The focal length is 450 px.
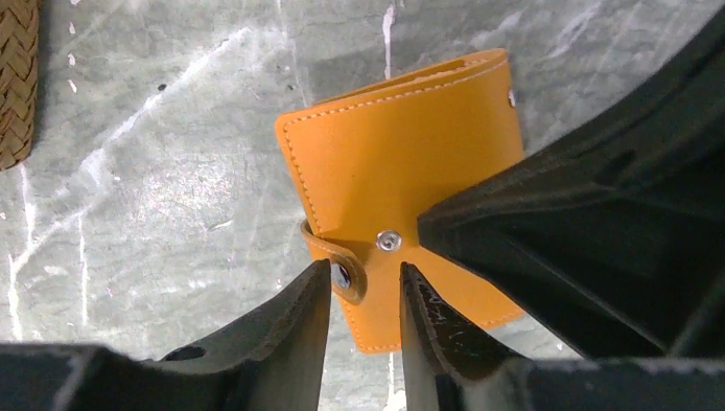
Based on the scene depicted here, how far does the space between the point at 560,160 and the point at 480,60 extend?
55mm

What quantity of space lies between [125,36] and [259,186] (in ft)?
0.22

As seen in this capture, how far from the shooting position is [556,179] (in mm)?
100

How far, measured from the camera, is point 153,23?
0.505ft

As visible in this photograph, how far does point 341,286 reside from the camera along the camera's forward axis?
0.16 metres

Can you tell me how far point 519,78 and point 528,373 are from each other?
14.7 cm

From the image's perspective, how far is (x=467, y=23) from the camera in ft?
0.50

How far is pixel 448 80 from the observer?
0.14m

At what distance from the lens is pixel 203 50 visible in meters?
0.16

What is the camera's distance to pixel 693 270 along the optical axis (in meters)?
0.09

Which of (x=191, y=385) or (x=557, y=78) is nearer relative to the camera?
(x=191, y=385)

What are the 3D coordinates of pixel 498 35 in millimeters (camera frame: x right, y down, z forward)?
(47, -58, 153)

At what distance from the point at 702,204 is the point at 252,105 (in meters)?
0.14

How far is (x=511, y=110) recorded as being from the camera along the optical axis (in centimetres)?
14.9

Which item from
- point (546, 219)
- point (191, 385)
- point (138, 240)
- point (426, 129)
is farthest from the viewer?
point (138, 240)

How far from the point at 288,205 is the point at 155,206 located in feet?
0.18

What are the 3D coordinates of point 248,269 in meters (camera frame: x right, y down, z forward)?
(-0.049, 0.028, 0.198)

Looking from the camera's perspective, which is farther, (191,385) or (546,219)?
(546,219)

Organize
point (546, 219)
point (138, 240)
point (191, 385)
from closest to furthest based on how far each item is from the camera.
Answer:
point (191, 385)
point (546, 219)
point (138, 240)

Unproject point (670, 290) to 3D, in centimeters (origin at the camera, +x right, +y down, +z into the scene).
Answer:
(7.1, 1.9, 9.9)

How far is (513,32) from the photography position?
15.3 cm

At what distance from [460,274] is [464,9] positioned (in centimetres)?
9.2

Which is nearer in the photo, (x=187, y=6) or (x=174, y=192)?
(x=187, y=6)
